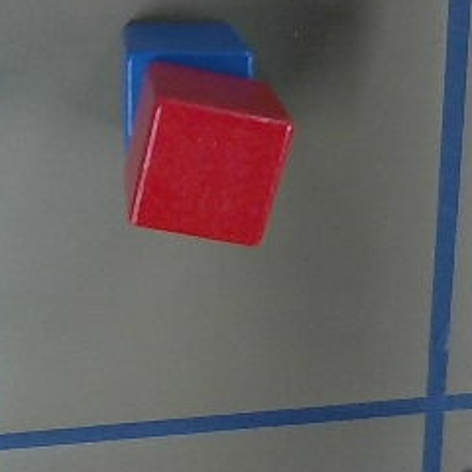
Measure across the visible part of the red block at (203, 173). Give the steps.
Actual span ≈ 6.0 cm
Edges: (192, 234), (223, 76)
Span in the image = √((223 − 192)² + (234 − 76)²) = 161 px
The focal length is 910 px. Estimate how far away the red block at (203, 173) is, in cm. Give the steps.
Depth = focal length × actual span ÷ span in the image = 910 × 6.0 ÷ 161 = 33.9 cm
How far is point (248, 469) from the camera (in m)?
0.488
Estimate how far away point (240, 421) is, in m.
0.477
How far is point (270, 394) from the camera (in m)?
0.471
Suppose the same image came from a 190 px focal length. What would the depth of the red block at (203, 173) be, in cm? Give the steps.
Depth = focal length × actual span ÷ span in the image = 190 × 6.0 ÷ 161 = 7.1 cm
